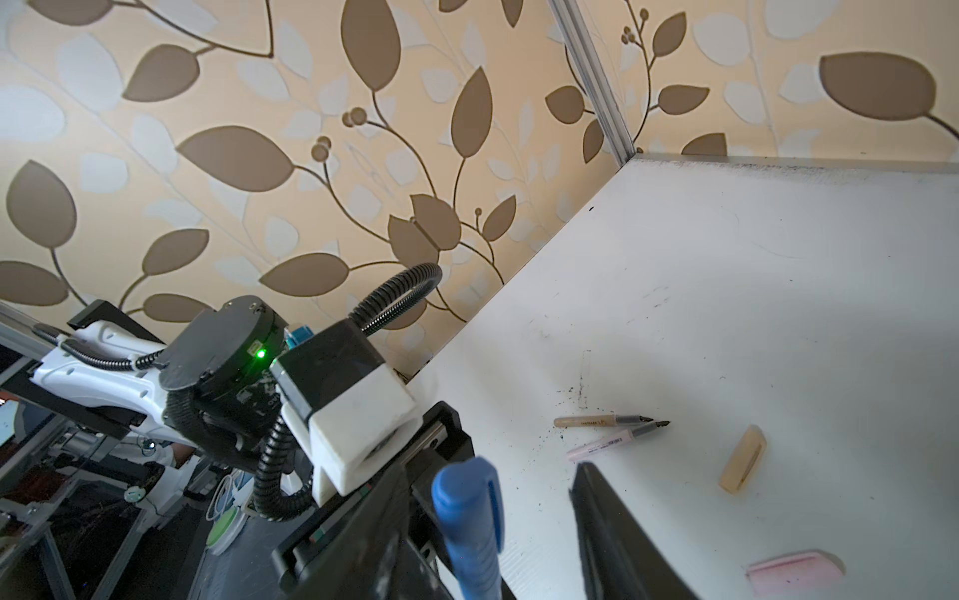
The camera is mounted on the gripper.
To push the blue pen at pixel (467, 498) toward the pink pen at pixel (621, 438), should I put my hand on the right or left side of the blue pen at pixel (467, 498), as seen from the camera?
left
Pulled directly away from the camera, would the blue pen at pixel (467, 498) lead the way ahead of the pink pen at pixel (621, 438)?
no
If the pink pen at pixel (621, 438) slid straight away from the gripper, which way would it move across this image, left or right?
right
